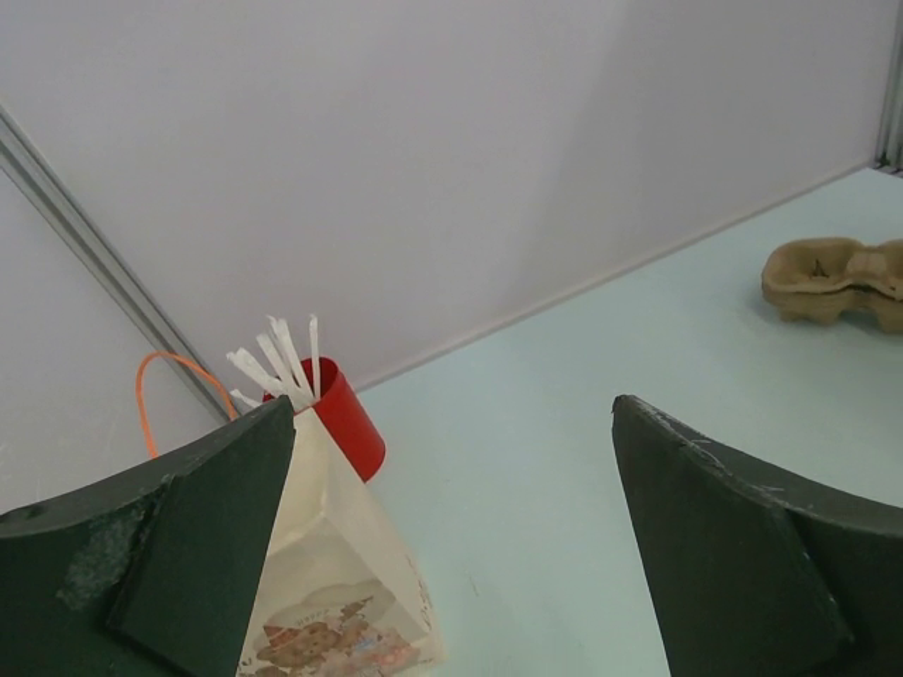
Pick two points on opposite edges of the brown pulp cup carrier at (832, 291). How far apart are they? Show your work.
True span ~ 11.0 cm
Edge pixels: (831, 322), (835, 237)
Apparent span = sqrt((835 - 831)**2 + (322 - 237)**2) = 85 px
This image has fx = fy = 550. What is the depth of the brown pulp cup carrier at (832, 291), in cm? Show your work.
Depth = focal length * true span / apparent span = 550 * 11.0 / 85 = 71.2 cm
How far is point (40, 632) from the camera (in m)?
0.06
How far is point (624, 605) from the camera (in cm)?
51.5
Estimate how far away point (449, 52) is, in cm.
68.5
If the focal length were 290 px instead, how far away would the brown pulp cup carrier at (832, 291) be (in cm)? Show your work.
Depth = focal length * true span / apparent span = 290 * 11.0 / 85 = 37.5 cm
